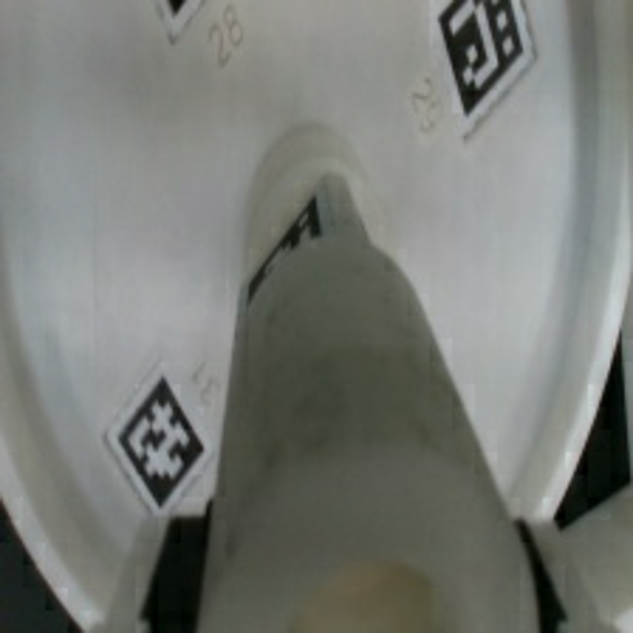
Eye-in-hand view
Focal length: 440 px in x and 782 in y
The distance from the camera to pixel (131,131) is 13.0 cm.
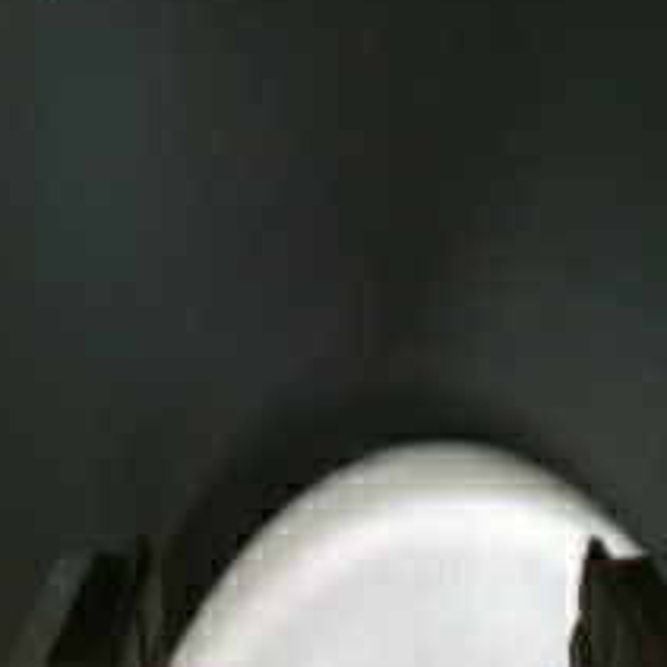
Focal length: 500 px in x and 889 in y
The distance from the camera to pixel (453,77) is 12.8 cm.
